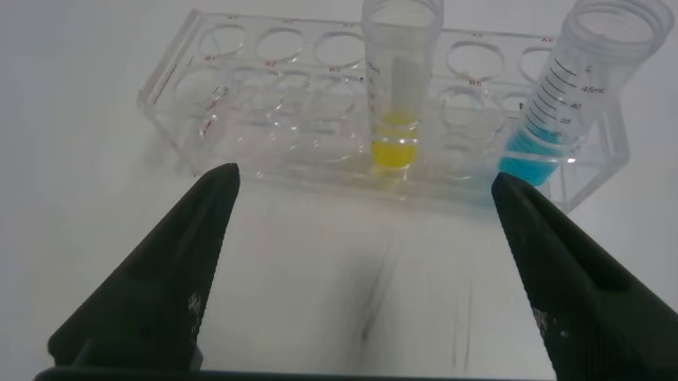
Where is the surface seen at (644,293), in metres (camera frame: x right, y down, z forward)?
(0.067, 0.021, 0.074)

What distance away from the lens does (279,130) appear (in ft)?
0.82

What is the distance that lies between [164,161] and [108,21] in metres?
0.20

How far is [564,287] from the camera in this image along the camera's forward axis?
0.08 meters

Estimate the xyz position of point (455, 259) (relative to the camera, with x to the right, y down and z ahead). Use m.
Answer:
(0.073, 0.040, 0.210)

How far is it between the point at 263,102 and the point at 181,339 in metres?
0.20

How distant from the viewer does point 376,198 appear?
0.762ft

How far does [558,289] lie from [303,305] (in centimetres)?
14.8

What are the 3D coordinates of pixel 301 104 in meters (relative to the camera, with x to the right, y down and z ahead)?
(-0.026, -0.066, 0.252)

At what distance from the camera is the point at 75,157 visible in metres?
0.27

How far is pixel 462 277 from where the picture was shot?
205 millimetres

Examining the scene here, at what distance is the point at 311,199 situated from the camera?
0.23 m

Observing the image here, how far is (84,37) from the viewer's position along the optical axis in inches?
13.13

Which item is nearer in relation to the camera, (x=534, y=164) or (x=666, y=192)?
(x=534, y=164)

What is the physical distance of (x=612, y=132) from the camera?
0.791ft

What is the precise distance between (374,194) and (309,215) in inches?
1.81

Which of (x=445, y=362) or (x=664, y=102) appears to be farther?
(x=664, y=102)

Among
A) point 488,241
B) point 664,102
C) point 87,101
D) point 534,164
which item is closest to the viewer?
point 534,164

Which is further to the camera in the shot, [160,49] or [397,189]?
[160,49]

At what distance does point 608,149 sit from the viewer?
9.25 inches

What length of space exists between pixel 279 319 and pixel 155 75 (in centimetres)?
24.1

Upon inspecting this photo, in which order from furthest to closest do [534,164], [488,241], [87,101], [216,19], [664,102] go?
[216,19], [87,101], [664,102], [488,241], [534,164]

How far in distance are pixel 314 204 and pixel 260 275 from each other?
5.8 centimetres
